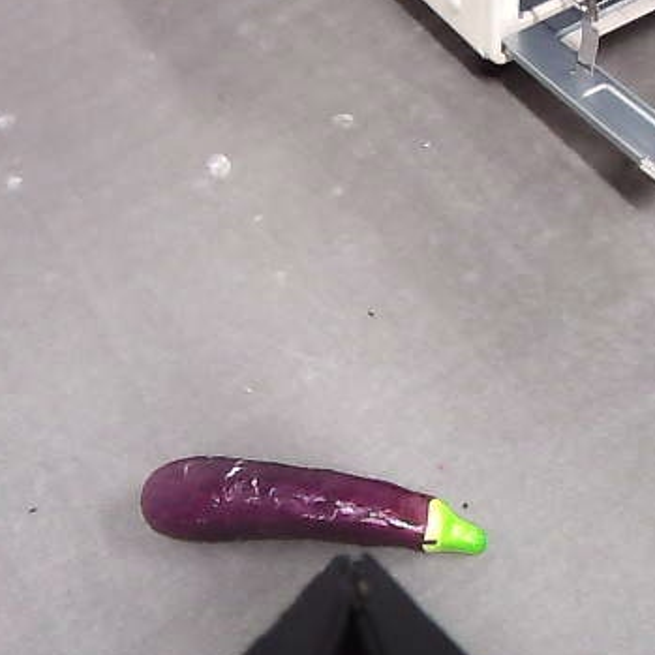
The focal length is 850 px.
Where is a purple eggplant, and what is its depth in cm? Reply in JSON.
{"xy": [301, 502], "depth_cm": 39.9}
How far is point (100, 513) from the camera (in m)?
0.457
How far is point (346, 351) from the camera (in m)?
0.487
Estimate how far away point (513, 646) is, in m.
0.388
